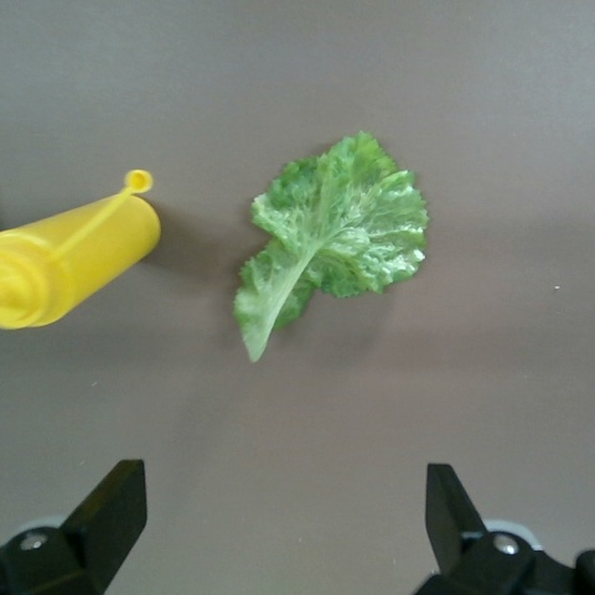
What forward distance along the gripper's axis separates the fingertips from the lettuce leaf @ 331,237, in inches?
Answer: The gripper's remaining advance to be level with the lettuce leaf @ 331,237 is 7.3 inches.
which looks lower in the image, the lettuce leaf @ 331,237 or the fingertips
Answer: In the image, the fingertips appear lower than the lettuce leaf @ 331,237.
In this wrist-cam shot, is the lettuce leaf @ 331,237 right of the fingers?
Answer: Yep
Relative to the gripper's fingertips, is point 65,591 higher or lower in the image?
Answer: In the image, point 65,591 appears lower than the gripper's fingertips.
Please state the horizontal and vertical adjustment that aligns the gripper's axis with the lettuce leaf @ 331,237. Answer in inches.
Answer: The sideways and vertical offset from the gripper's axis to the lettuce leaf @ 331,237 is 0.8 inches to the right and 3.3 inches up.
